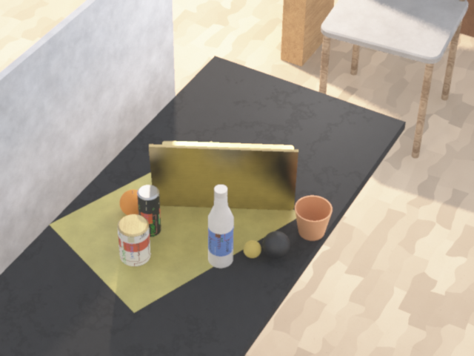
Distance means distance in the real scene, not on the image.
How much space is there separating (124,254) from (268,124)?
25.22 inches

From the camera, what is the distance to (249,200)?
2.785m

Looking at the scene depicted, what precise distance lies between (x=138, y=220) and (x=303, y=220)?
15.67 inches

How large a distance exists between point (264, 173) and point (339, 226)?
3.912 ft

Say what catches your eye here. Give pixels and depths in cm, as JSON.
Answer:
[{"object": "cup", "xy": [312, 216], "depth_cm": 276.8}, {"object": "laptop", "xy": [228, 167], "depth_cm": 269.1}]

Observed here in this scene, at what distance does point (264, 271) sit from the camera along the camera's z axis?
8.720 ft

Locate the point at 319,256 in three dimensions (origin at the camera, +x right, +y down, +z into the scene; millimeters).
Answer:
(278, 263, 3738)

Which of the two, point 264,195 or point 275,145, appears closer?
point 264,195

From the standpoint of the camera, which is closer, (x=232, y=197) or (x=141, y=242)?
(x=141, y=242)

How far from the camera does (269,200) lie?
2.782 m

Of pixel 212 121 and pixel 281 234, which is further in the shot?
pixel 212 121

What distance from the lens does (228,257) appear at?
264.8 centimetres

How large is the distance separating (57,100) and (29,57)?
20.6 cm

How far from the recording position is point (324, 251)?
12.323ft

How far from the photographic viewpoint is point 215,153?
2651 mm

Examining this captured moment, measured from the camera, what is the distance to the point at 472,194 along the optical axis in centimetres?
397.0

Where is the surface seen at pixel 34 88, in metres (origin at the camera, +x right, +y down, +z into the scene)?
(-0.506, -0.223, 2.773)

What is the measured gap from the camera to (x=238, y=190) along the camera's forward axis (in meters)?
2.755
